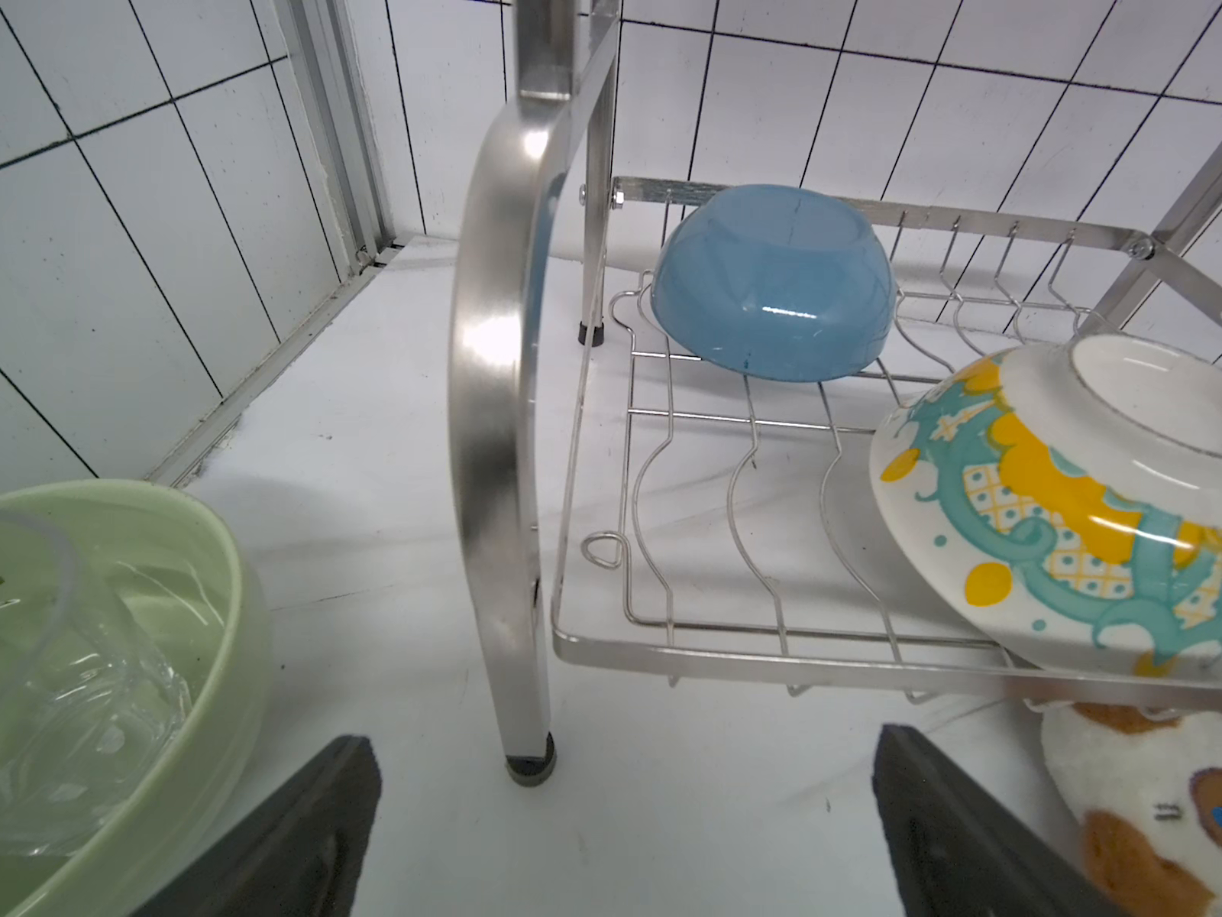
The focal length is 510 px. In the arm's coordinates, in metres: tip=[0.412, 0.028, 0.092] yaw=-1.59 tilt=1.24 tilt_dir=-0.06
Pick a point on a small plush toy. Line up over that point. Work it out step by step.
Small plush toy: pixel (1187, 794)
Where the gripper would land: (582, 837)
Gap right in the picture ≈ 0.172 m
Gap up in the picture ≈ 0.007 m
Picture right, in the arm's axes = (cos(yaw), sin(yaw)) = (cos(-1.59), sin(-1.59)) = (-0.019, -1.000)
Picture up, in the arm's axes = (-sin(yaw), cos(yaw)) = (1.000, -0.019)
Move = gap right * picture right + gap up * picture up = 0.172 * (-0.019, -1.000) + 0.007 * (1.000, -0.019) = (0.004, -0.172) m
New position = tip + move = (0.412, 0.028) + (0.004, -0.172) = (0.416, -0.144) m
Distance to move = sqrt(0.004^2 + (-0.172)^2) = 0.172 m
Lined up already (within 0.02 m)? 0.172 >= 0.02, so no
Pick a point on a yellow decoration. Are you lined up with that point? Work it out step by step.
Yellow decoration: pixel (988, 581)
Where the gripper would land: (582, 837)
Gap right in the picture ≈ 0.114 m
Gap up in the picture ≈ 0.051 m
Picture right, in the arm's axes = (cos(yaw), sin(yaw)) = (cos(-1.59), sin(-1.59)) = (-0.019, -1.000)
Picture up, in the arm's axes = (-sin(yaw), cos(yaw)) = (1.000, -0.019)
Move = gap right * picture right + gap up * picture up = 0.114 * (-0.019, -1.000) + 0.051 * (1.000, -0.019) = (0.049, -0.115) m
New position = tip + move = (0.412, 0.028) + (0.049, -0.115) = (0.461, -0.087) m
Distance to move = sqrt(0.049^2 + (-0.115)^2) = 0.125 m
Lined up (within 0.02 m)? 0.125 >= 0.02, so no
